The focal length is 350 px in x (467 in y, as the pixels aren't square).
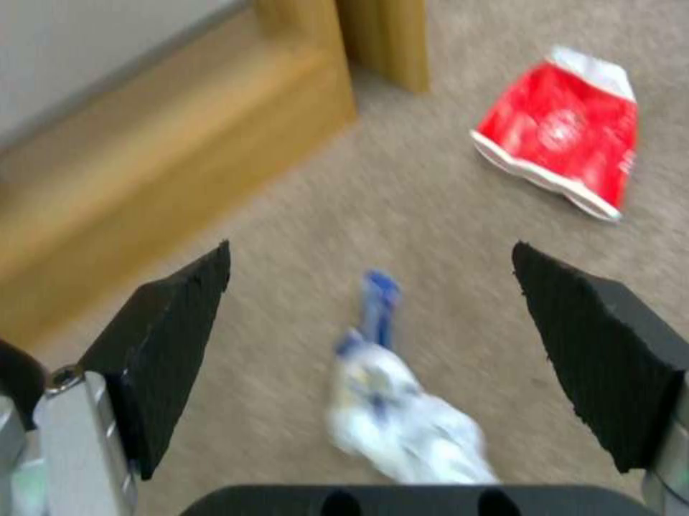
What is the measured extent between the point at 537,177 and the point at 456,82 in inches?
8.66

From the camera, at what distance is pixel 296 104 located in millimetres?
489

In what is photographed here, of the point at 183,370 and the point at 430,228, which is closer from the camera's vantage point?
the point at 183,370

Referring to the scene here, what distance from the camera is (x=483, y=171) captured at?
0.409 metres

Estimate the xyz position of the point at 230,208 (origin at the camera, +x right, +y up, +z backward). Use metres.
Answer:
(-0.166, 0.047, -0.499)

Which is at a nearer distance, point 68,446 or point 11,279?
point 68,446

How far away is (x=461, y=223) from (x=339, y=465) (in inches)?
8.81

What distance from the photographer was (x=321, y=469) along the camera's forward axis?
276 mm

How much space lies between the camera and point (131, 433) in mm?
73

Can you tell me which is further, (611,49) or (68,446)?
(611,49)

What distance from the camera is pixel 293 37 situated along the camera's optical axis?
55.6 centimetres

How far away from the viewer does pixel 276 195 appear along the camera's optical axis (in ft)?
1.613

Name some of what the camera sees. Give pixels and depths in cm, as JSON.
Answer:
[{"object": "red wrapper", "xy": [560, 140], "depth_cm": 35.9}]

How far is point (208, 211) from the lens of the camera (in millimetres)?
486

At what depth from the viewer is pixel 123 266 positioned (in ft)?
1.504

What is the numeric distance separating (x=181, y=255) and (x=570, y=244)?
0.460 metres

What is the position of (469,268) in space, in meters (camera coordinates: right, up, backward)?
(0.121, -0.012, -0.340)

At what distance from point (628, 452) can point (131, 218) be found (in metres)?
0.502
